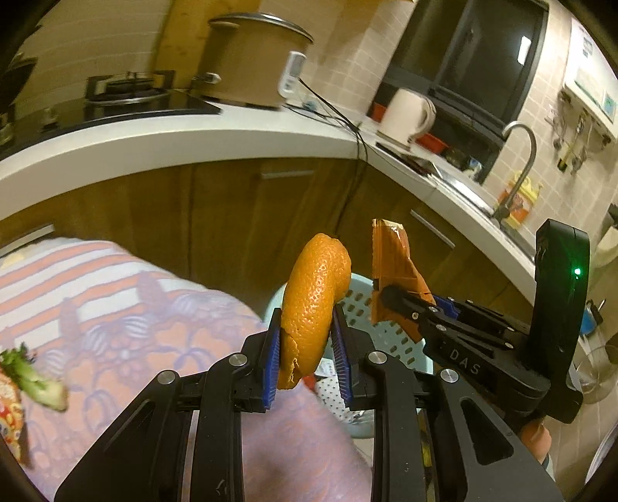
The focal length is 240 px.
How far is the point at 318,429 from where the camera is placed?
0.166 m

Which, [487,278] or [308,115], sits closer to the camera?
[487,278]

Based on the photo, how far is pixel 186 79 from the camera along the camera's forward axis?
1.351ft

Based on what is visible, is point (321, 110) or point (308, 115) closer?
point (308, 115)

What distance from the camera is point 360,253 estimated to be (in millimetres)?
703

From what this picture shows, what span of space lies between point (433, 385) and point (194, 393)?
0.082m

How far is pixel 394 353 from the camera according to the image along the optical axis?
38.9cm

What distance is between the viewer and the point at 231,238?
48.2cm

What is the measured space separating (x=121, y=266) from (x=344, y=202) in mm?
591

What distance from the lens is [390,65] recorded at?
925 millimetres

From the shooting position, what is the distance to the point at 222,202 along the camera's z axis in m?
0.398

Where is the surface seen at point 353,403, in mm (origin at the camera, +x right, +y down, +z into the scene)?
(14, 48, 65)

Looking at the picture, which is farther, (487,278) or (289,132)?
(487,278)

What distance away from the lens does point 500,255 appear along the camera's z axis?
16.28 inches

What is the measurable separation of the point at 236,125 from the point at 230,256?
0.298 meters

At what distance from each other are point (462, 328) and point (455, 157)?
1.092m

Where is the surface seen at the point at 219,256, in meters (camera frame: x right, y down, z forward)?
(-0.194, 0.003, 0.493)

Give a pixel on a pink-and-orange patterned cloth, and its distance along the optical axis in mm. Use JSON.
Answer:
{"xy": [128, 309], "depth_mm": 169}

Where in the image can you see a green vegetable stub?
(39,382)
